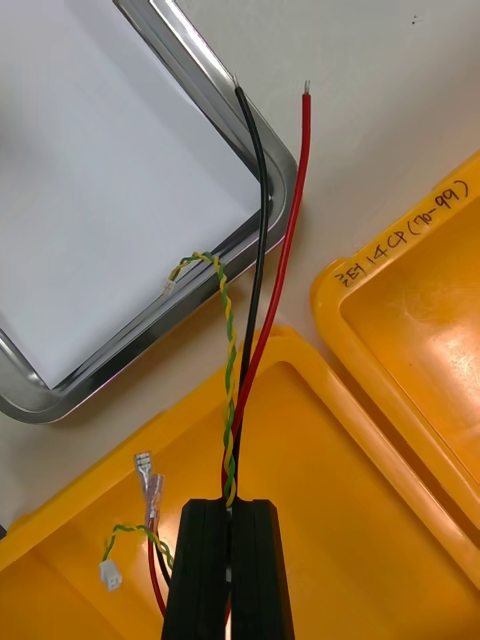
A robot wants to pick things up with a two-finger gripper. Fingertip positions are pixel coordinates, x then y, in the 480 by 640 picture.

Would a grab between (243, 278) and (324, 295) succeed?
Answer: No

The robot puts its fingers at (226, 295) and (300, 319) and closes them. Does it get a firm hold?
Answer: No

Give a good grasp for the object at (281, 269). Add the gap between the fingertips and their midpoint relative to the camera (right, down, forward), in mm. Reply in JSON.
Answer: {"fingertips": [[269, 189], [319, 200]], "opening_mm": 27, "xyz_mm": [33, -65, 206]}

